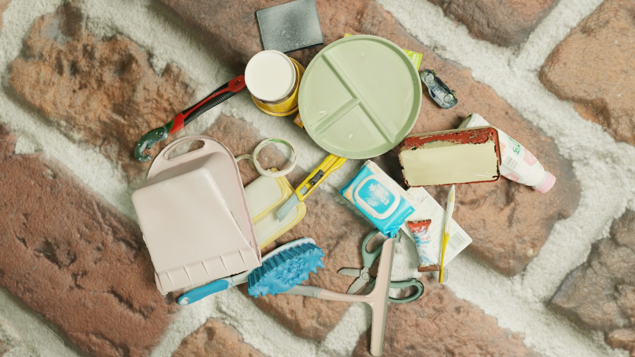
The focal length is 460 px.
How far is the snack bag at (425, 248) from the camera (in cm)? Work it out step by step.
Opposite edges: (418, 220), (428, 271)
Physical size across the line of sight ~ 9.9 cm
Apparent size = sqrt((428 - 418)**2 + (271 - 220)**2) = 52 px
Distance from the camera = focal length * physical size / apparent size = 460 * 9.9 / 52 = 87.6 cm
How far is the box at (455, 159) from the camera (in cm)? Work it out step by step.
Opposite edges: (398, 158), (500, 152)
Physical size across the line of sight ~ 18.2 cm
Apparent size = sqrt((500 - 398)**2 + (158 - 152)**2) = 102 px
Distance from the camera = focal length * physical size / apparent size = 460 * 18.2 / 102 = 82.1 cm
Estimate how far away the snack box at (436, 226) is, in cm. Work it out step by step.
Opposite edges: (406, 189), (463, 249)
Physical size across the line of sight ~ 16.0 cm
Apparent size = sqrt((463 - 406)**2 + (249 - 189)**2) = 83 px
Distance from the camera = focal length * physical size / apparent size = 460 * 16.0 / 83 = 88.7 cm
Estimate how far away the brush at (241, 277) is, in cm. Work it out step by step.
Opposite edges: (178, 299), (321, 261)
Physical size across the line of sight ~ 29.1 cm
Apparent size = sqrt((321 - 178)**2 + (299 - 261)**2) = 148 px
Distance from the camera = focal length * physical size / apparent size = 460 * 29.1 / 148 = 90.4 cm
